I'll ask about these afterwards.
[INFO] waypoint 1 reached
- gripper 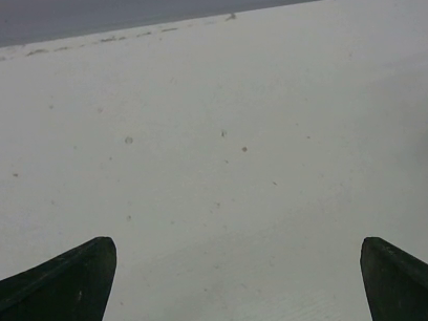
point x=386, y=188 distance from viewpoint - 392 millimetres
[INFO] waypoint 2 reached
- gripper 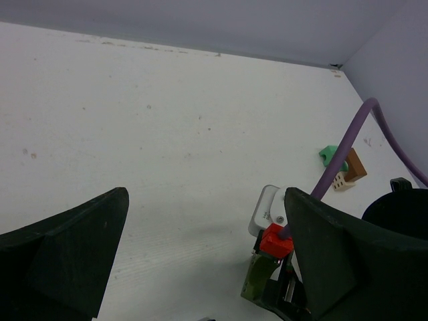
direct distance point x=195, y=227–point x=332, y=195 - 301 millimetres
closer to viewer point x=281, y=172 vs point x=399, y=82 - point x=281, y=172
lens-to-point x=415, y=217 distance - 173 millimetres
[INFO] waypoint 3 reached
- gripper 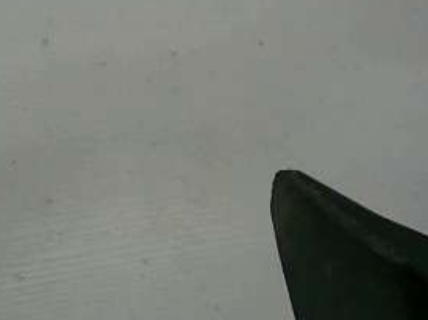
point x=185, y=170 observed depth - 339 millimetres
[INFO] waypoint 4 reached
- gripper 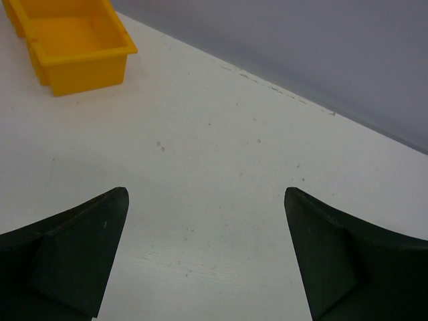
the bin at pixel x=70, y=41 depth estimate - 415 millimetres
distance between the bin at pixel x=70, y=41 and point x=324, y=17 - 445 millimetres
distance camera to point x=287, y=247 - 413 millimetres
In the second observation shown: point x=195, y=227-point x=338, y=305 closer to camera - point x=338, y=305
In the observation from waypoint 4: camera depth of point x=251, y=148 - 470 millimetres
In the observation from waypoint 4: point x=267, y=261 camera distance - 390 millimetres
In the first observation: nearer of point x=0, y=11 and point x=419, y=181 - point x=419, y=181
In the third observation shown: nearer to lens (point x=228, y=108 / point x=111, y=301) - point x=111, y=301
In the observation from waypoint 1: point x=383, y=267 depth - 121 millimetres
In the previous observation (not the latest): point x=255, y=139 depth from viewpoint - 362 millimetres
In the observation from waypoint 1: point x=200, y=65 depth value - 472 millimetres
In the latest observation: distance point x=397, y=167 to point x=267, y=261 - 453 millimetres
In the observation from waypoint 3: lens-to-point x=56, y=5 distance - 340 millimetres
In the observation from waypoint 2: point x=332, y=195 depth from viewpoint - 517 millimetres
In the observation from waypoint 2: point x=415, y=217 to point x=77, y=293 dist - 201 millimetres
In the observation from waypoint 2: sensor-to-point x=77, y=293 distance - 95 millimetres
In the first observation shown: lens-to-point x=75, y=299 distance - 119 millimetres
